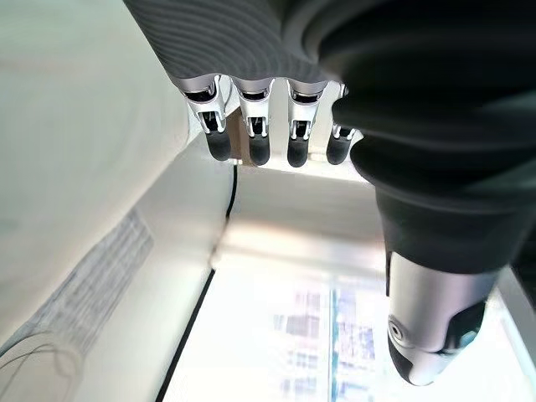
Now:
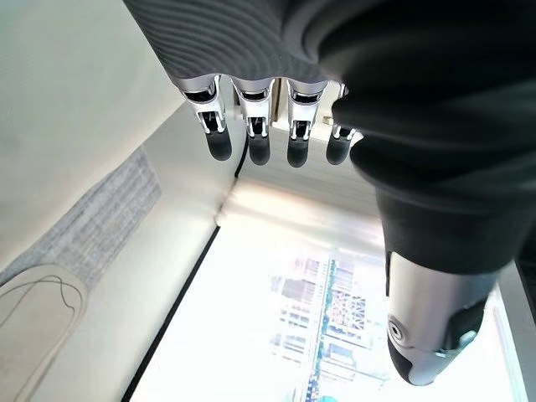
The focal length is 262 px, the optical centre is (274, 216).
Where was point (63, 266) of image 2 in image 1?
[56, 333]
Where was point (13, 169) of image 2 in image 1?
[12, 250]
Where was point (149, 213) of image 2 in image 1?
[143, 265]
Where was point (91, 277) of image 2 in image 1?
[86, 341]
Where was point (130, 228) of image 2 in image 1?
[124, 283]
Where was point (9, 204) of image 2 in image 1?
[7, 283]
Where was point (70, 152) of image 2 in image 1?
[66, 225]
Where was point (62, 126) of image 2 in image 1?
[58, 204]
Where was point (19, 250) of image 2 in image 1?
[16, 326]
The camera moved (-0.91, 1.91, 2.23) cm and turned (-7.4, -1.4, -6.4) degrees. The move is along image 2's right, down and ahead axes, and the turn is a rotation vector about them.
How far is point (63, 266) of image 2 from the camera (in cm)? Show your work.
In image 1: (56, 333)
Lens distortion: small
With the camera's turn undone = (56, 333) rotated by (7.4, 1.4, 6.4) degrees = (66, 270)
Disparity in y = 270 - 266 = 4 px, too small to triangulate
Estimated depth ~ 86.5 cm
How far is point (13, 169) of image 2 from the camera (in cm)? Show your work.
In image 1: (12, 250)
Lens distortion: small
With the camera's turn undone = (12, 250) rotated by (7.4, 1.4, 6.4) degrees = (25, 187)
Disparity in y = 187 - 169 = 18 px
Pixels from centre = 187 - 216 = -29 px
Depth = (focal length * move down - pixels from centre * move ahead) / disparity = (262 * 1.91 - (-29) * 2.23) / 18 = (500.42 - (-64.67)) / 18 = 565.09 / 18 = 31.4 cm
